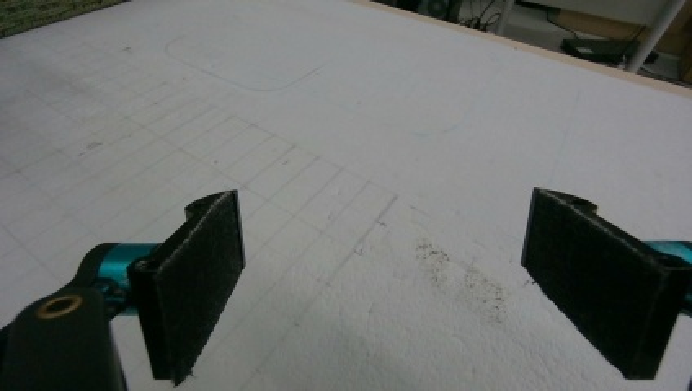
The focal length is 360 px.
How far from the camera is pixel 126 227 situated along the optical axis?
0.19m

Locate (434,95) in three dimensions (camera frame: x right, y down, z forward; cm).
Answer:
(7.4, -8.2, 29.2)

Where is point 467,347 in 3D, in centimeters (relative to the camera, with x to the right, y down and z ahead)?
(5.2, 6.6, 15.2)

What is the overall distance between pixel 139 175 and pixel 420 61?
0.26 m

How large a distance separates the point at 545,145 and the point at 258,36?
0.28 meters

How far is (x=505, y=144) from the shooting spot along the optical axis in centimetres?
25.1

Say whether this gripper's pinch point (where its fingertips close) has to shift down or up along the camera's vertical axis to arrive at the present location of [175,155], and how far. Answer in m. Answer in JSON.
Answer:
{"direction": "up", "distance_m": 0.032}

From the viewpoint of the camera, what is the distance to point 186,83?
11.36 inches

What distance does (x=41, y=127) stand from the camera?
24.1cm

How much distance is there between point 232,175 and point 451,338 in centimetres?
15.1

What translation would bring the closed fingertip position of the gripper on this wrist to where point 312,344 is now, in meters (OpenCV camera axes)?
(-0.023, 0.057, 0.037)

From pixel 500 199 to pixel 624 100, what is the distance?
0.19 m

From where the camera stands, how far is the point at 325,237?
0.618 feet

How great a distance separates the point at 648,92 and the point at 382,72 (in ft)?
0.78

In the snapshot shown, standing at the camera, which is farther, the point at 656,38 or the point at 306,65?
the point at 656,38

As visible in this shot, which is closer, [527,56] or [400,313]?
[400,313]

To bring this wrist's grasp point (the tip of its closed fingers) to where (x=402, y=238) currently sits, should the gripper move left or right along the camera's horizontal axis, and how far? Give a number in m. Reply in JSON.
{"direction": "right", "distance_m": 0.021}

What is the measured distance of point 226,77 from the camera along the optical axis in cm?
29.8

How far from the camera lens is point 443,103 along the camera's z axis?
0.930 feet

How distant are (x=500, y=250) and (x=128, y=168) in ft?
0.73

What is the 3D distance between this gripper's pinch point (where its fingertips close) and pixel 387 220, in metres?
0.09

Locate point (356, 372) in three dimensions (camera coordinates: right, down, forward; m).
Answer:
(0.004, 0.072, 0.143)

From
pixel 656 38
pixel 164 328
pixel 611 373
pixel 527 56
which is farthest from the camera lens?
pixel 656 38

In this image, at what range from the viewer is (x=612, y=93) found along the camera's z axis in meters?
0.31

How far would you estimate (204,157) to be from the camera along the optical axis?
0.746ft

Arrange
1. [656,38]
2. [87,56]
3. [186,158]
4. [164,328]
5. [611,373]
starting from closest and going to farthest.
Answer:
[164,328]
[611,373]
[186,158]
[87,56]
[656,38]

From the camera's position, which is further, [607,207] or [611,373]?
[607,207]
